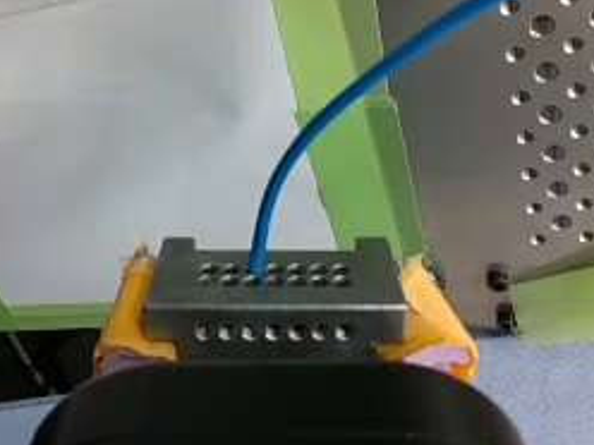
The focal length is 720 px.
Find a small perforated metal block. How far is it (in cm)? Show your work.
Pixel: (324, 307)
Endpoints: (147, 299), (403, 299)
Size in pixels = 403 − 147 = 256 px
Real size ≈ 4.0 cm
Depth = focal length × real size ÷ size in pixels = 720 × 4.0 ÷ 256 = 11.2 cm
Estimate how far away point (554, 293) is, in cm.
34.7
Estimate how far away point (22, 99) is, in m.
0.36
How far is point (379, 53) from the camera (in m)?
0.28
